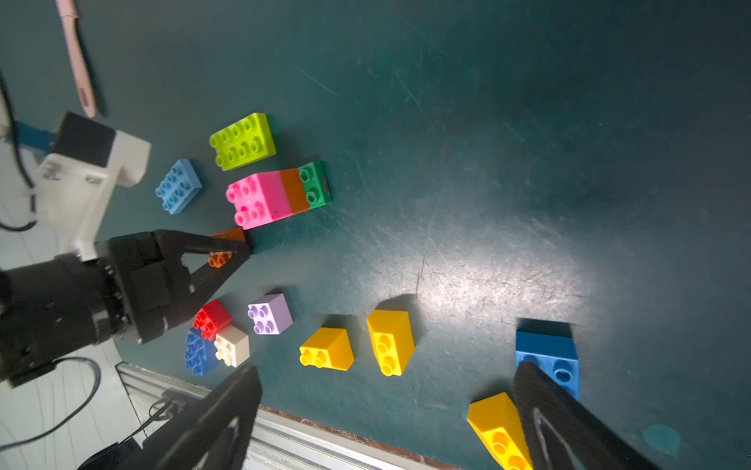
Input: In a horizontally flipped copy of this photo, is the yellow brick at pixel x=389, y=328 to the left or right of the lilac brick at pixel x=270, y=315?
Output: left
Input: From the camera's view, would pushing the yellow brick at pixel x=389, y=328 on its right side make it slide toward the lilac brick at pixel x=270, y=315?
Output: yes
